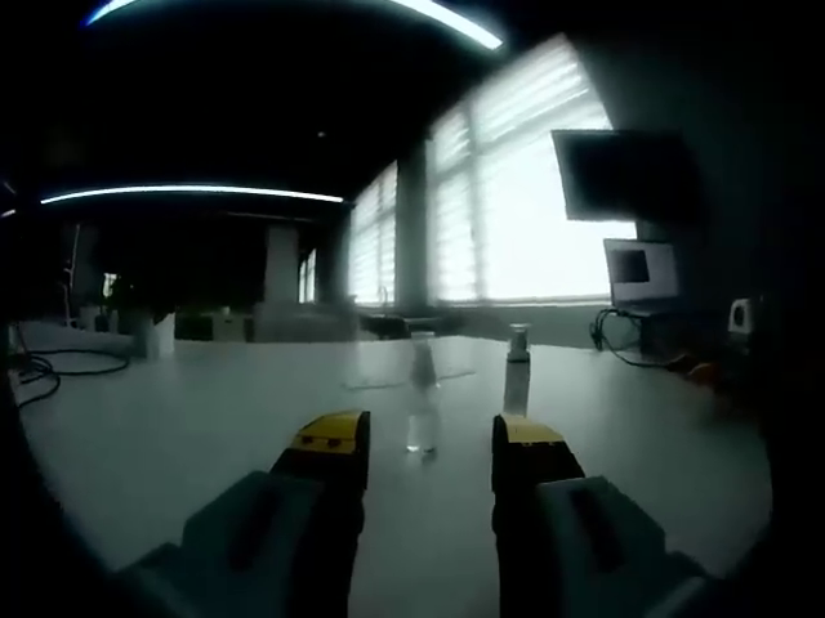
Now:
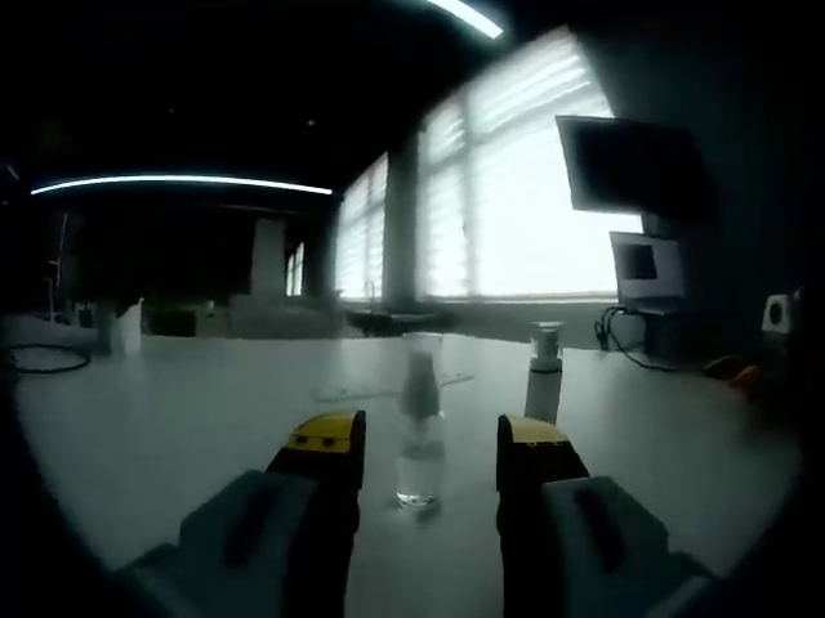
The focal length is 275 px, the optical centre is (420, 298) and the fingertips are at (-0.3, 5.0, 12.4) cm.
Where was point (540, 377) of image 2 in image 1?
[514, 369]
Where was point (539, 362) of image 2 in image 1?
[513, 355]
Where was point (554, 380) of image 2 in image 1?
[524, 371]
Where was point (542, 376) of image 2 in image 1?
[515, 368]
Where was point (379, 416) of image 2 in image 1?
[385, 416]
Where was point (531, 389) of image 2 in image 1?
[508, 381]
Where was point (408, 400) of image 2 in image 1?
[413, 397]
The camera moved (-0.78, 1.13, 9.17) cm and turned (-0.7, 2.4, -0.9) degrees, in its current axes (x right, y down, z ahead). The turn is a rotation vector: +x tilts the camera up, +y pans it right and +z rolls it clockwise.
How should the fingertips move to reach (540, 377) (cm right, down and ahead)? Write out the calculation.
Match in image 1: (514, 369)
Lens distortion: too large to triangulate
Depth ~ 21.3 cm
Right of the camera ~ 10.4 cm
Down from the camera ~ 6.9 cm
From the fingertips = (right, down, depth) - fingertips = (10.4, 6.9, 21.3) - (-0.3, 5.0, 12.4) = (10.7, 1.9, 8.9) cm
Between the fingers? no
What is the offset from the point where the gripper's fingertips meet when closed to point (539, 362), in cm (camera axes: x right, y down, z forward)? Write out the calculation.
Match in image 1: (513, 355)
Lens distortion: too large to triangulate
Depth ~ 21.6 cm
Right of the camera ~ 10.2 cm
Down from the camera ~ 5.5 cm
From the fingertips = (right, down, depth) - fingertips = (10.2, 5.5, 21.6) - (-0.3, 5.0, 12.4) = (10.5, 0.5, 9.2) cm
Between the fingers? no
